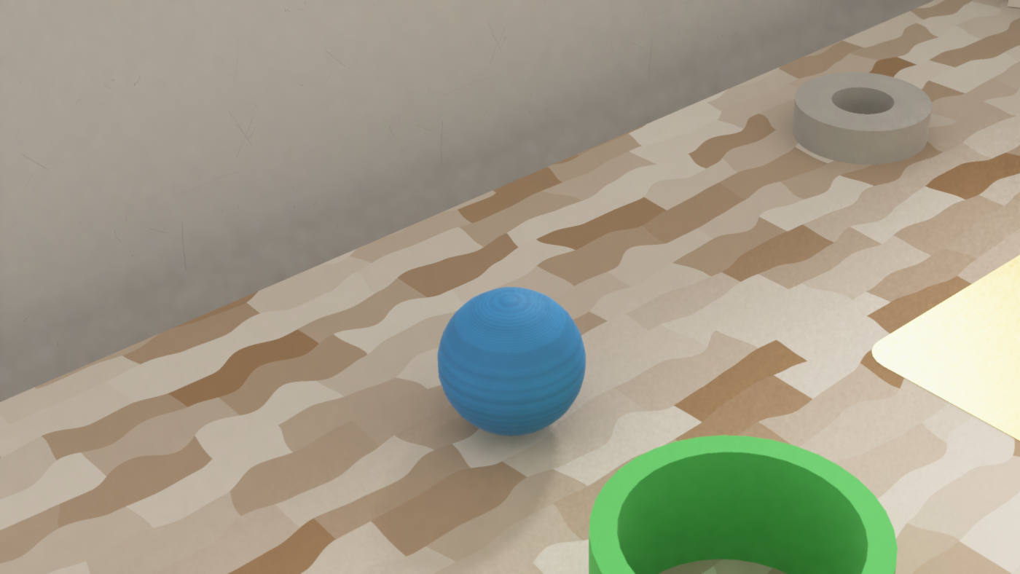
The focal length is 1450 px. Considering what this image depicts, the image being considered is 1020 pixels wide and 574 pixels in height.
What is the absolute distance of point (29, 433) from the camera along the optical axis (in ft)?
1.870

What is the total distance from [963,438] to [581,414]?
146 millimetres

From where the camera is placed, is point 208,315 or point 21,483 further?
point 208,315

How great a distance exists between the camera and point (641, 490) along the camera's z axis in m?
0.468

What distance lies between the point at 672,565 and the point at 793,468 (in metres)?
0.058

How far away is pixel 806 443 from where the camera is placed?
1.814ft

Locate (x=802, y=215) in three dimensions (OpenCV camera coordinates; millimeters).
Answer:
(140, -34, 696)

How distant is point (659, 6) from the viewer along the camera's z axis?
2.762 ft

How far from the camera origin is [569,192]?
72.0 cm

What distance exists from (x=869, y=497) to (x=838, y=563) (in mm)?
29

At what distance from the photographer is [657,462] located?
1.550 ft

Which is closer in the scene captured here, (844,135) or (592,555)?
(592,555)

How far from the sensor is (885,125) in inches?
28.76

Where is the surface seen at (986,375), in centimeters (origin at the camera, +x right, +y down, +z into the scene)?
(19.2, 3.6, 58.6)

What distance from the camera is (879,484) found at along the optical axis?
533mm

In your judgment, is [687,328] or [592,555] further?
[687,328]

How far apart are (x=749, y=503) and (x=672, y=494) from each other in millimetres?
28

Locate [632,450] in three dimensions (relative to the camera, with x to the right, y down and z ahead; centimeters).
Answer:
(4.6, 6.2, 55.2)

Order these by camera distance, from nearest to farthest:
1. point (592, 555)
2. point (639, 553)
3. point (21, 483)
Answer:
point (592, 555)
point (639, 553)
point (21, 483)

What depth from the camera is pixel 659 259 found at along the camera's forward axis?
0.666 metres

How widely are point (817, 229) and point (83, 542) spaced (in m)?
0.361

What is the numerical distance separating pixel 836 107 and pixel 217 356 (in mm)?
345

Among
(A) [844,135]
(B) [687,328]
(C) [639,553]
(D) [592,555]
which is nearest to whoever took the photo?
(D) [592,555]
